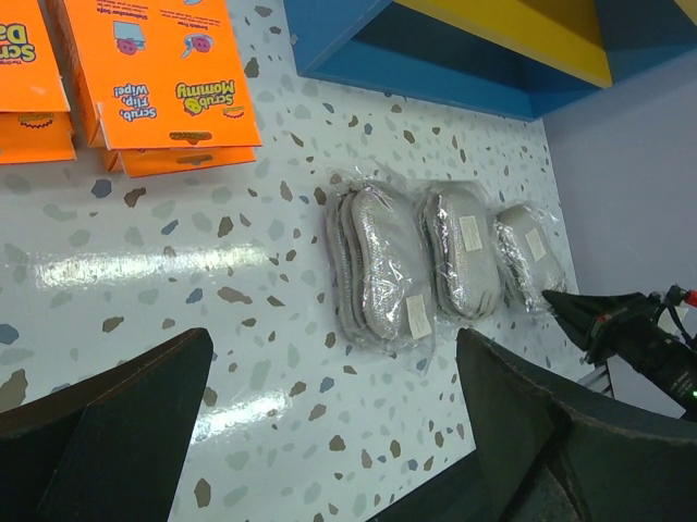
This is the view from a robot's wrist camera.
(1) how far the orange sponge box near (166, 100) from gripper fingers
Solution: 20.3 cm
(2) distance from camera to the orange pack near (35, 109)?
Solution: 21.7 cm
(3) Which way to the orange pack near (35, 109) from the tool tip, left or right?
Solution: Left
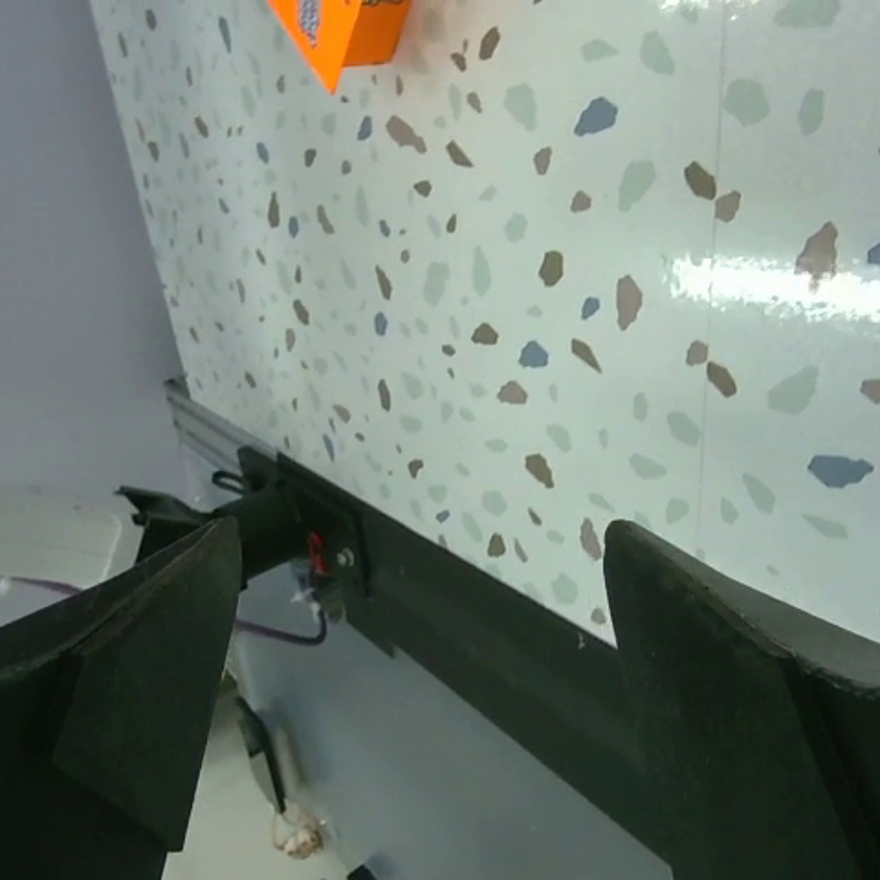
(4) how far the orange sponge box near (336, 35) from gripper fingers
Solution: 23.6 cm
